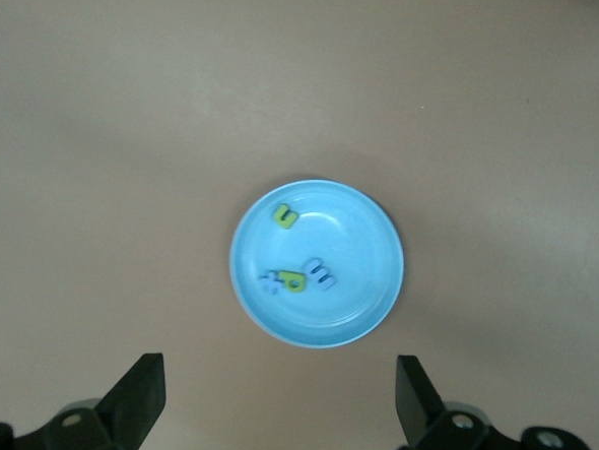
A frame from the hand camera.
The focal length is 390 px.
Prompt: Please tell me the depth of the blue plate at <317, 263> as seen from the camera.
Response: Roughly 46.8 cm

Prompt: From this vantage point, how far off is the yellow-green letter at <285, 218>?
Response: Roughly 46.6 cm

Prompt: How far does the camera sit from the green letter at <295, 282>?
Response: Roughly 48.0 cm

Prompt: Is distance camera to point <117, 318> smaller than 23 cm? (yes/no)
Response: No

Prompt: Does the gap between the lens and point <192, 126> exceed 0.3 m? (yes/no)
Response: Yes

